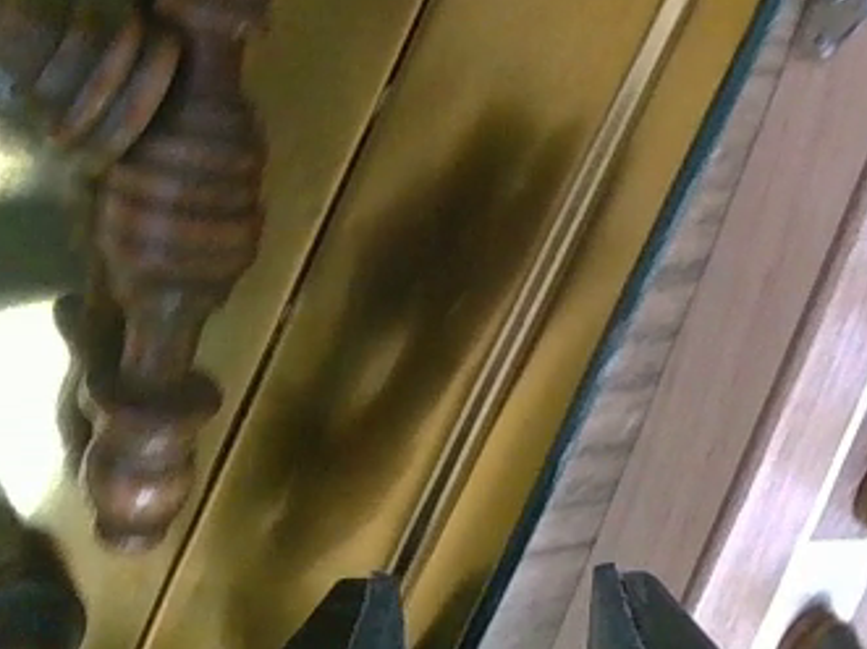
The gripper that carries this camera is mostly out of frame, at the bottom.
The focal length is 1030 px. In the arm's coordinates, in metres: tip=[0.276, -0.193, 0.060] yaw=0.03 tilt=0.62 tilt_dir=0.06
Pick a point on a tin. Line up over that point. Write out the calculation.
Tin: at (533, 19)
Where the gripper would land: (368, 502)
Gap right in the image ≈ 0.028 m
Gap up in the image ≈ 0.048 m
Image right, in the arm's axes = (cos(yaw), sin(yaw)) = (cos(0.03), sin(0.03)) = (1.000, 0.030)
Image up, in the arm's axes = (-sin(yaw), cos(yaw)) = (-0.030, 1.000)
Move = gap right × image right + gap up × image up = 0.028 × (1.000, 0.030) + 0.048 × (-0.030, 1.000) = (0.027, 0.049) m
Goal = tip + move = (0.276, -0.193) + (0.027, 0.049) = (0.303, -0.144) m
Distance to move = √(0.027² + 0.049²) = 0.056 m
Lined up before the move (within 0.02 m)? 0.056 ≥ 0.02, so no
